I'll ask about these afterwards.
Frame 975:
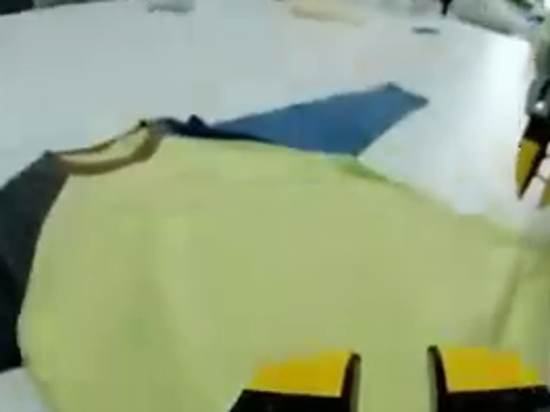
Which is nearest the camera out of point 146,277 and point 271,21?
point 146,277

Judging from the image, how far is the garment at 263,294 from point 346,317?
approximately 5.5 cm

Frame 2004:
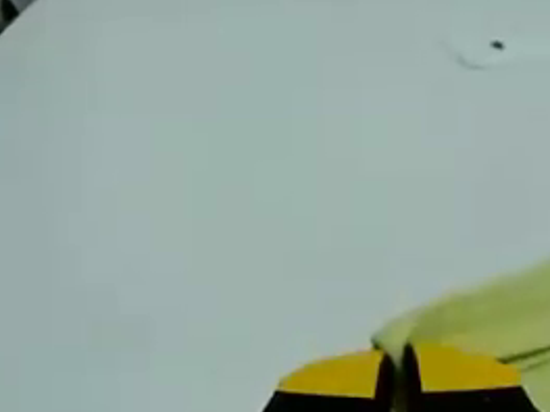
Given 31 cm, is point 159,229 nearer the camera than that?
yes

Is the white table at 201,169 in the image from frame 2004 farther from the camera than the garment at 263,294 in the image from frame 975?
no

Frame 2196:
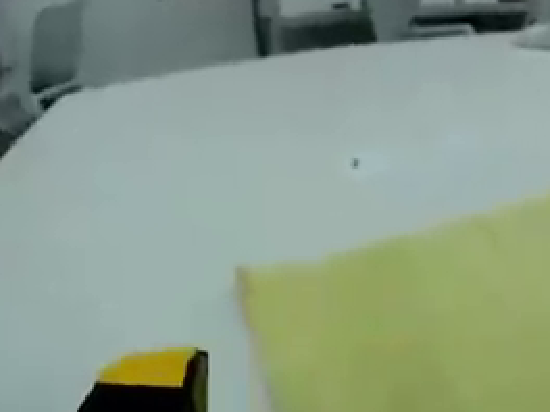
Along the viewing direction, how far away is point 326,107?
approximately 58.4 cm

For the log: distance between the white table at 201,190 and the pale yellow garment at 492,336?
approximately 29.3 cm

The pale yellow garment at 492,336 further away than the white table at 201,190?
no

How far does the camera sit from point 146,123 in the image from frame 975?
approximately 45.7 cm

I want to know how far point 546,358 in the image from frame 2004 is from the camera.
approximately 10.7 cm

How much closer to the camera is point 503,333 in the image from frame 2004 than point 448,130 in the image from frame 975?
45.3 cm

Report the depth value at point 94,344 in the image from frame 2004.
approximately 15.3 cm

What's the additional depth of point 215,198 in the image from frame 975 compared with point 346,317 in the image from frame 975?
approximately 9.0 cm

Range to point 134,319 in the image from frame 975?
approximately 25.1 cm

